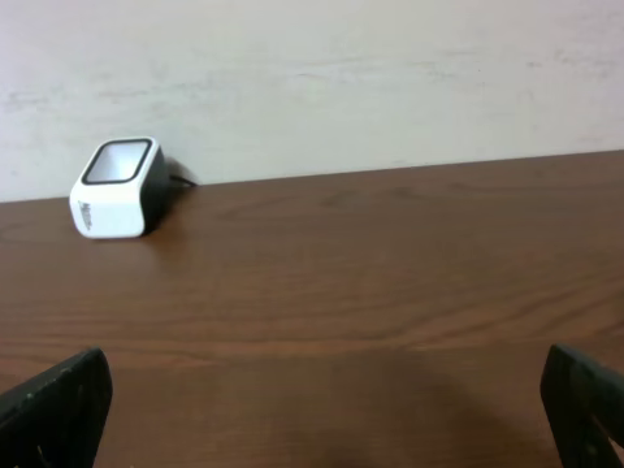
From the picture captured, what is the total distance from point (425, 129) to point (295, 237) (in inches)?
10.00

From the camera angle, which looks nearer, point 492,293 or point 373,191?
point 492,293

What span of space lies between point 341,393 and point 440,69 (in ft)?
1.422

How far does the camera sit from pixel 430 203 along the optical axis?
1.687 ft

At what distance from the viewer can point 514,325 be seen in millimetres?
328

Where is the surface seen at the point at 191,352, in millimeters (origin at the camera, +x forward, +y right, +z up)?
(342, -96, -96)

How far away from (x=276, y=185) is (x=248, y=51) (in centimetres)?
18.0

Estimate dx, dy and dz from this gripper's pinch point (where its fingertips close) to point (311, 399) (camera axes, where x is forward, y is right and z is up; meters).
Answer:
(0.197, -0.003, -0.080)

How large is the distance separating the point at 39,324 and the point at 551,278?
470mm

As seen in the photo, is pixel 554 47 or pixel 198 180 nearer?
pixel 554 47

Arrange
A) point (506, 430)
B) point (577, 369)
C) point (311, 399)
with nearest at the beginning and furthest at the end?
point (577, 369) → point (506, 430) → point (311, 399)

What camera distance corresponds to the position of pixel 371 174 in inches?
23.65

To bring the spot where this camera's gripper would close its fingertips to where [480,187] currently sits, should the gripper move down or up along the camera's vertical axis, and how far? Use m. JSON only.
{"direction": "up", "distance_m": 0.094}

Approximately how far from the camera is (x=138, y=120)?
0.584 meters

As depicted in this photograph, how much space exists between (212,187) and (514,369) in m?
0.466

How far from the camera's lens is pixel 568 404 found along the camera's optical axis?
0.085m

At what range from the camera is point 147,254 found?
0.481m

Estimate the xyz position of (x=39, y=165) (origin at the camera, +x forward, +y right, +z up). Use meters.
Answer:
(0.622, -0.397, 0.100)

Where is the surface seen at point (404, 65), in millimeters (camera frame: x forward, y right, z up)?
(540, 121, 218)

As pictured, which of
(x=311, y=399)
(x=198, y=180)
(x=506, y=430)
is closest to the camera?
(x=506, y=430)

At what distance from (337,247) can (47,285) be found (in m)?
0.307

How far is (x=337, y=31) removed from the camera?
52.0 cm

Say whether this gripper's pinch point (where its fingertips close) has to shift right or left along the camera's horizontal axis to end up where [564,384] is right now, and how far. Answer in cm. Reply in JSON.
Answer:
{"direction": "right", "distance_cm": 5.0}

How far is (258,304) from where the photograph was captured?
15.12 inches

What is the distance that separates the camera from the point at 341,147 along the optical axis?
0.599m

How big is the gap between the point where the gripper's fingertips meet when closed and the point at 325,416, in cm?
20.4
